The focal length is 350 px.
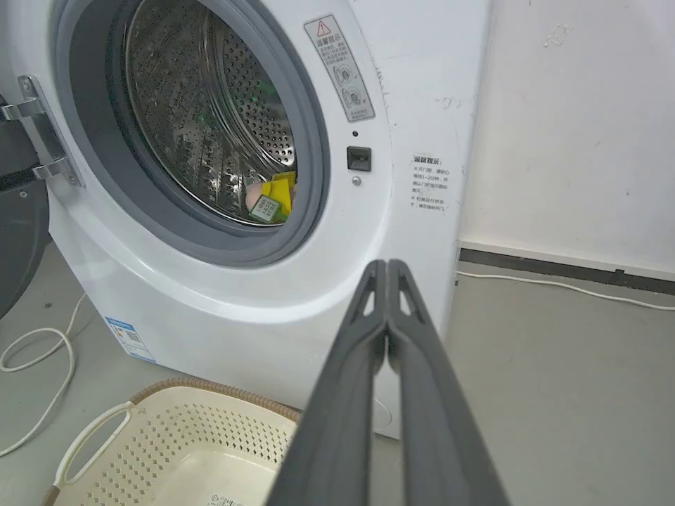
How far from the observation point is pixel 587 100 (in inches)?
23.66

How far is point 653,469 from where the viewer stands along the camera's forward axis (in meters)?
0.468

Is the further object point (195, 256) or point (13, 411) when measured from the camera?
point (13, 411)

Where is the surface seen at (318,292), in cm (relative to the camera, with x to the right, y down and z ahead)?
(-2.2, 4.9, 43.0)

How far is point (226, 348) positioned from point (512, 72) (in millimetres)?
725

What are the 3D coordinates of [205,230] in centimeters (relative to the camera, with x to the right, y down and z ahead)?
(-18.6, -3.3, 51.3)

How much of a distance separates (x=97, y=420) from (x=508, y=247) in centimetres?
86.1

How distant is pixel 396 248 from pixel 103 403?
0.678 m

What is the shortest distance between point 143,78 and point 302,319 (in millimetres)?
369

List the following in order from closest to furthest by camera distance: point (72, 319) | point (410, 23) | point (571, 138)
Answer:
1. point (410, 23)
2. point (571, 138)
3. point (72, 319)

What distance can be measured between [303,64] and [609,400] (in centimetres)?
72.8

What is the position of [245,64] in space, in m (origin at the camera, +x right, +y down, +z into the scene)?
(-0.130, -0.270, 0.502)

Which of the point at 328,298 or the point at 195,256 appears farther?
the point at 195,256

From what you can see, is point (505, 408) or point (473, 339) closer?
point (505, 408)

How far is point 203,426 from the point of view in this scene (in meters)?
0.568

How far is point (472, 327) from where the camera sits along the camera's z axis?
73.5 centimetres

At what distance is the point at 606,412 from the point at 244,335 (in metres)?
0.630

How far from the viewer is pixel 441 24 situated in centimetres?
21.3

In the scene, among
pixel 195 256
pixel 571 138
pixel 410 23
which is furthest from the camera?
pixel 571 138

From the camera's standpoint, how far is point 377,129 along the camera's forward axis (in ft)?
0.945

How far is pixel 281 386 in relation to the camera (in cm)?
57.2

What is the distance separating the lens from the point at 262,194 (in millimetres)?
576

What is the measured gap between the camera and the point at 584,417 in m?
0.549
